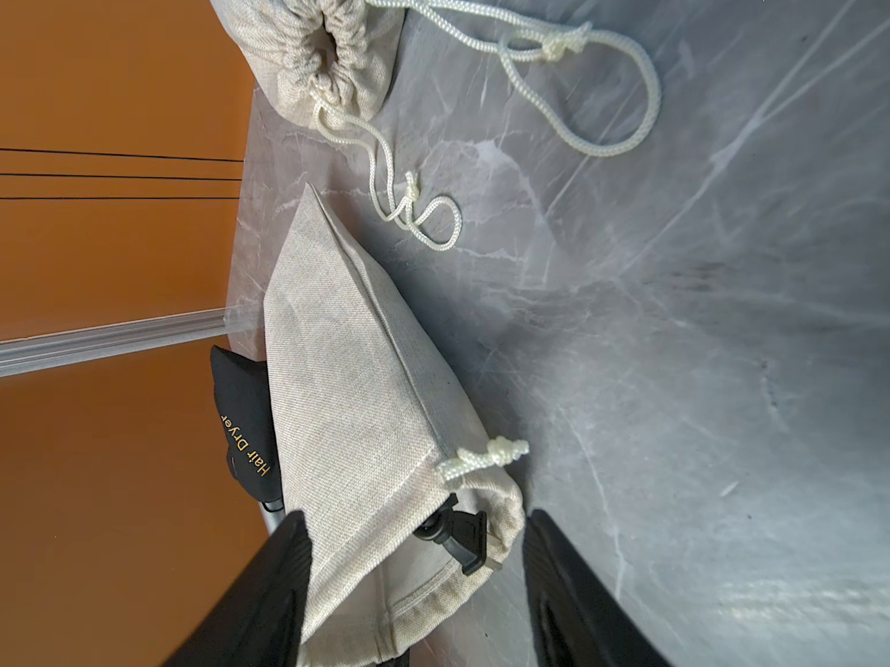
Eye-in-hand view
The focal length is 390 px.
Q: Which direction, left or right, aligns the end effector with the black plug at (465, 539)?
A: right
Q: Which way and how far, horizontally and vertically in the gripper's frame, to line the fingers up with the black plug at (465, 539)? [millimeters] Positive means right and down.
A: [24, 102]
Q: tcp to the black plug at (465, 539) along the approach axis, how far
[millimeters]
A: 70
